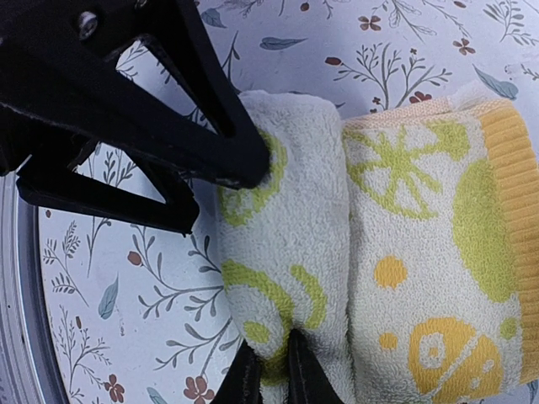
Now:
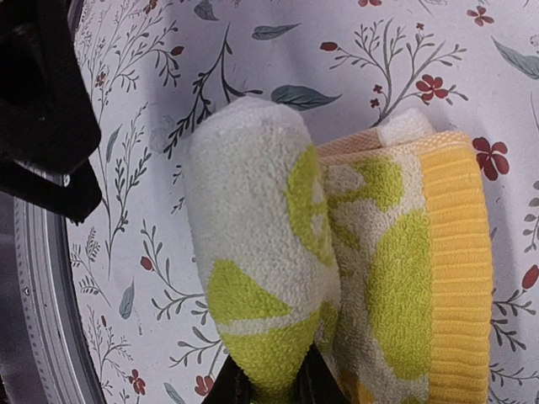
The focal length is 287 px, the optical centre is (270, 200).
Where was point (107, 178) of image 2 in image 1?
[94, 171]
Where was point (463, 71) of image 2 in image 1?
[449, 90]
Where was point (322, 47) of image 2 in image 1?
[326, 61]
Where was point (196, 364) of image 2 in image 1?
[187, 364]
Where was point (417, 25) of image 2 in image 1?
[411, 50]
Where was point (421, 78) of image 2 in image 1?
[414, 94]
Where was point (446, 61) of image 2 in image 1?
[435, 81]
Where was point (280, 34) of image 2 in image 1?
[288, 47]
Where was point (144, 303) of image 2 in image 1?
[129, 301]
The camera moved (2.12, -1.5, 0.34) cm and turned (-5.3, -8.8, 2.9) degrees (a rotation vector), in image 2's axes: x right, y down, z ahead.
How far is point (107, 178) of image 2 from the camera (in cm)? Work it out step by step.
In image 1: (94, 171)
Lens distortion: too large to triangulate
Estimated depth ≈ 17.7 cm
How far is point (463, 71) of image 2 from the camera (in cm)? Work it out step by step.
In image 1: (449, 90)
Lens distortion: too large to triangulate
Estimated depth ≈ 9.1 cm
